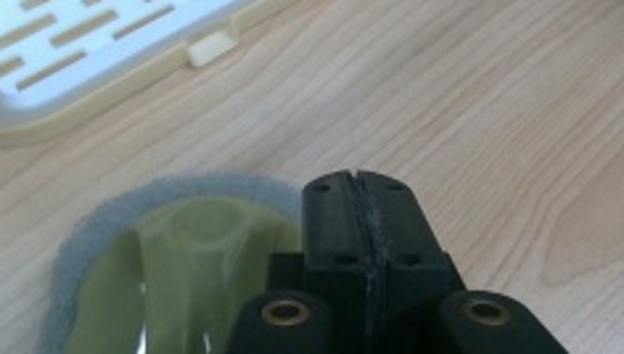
A string stretched from the surface at <559, 143> to the surface at <133, 149> would measure 136 mm.
Between the surface at <241, 27> and the surface at <120, 17>, the distance is 39 mm.
Measured from the camera, the surface at <315, 35> is 201 mm away.
The vector from the surface at <107, 96> to the surface at <315, 35> has a length of 73 mm.
Measured from the camera, the surface at <133, 149> is 173 mm away.
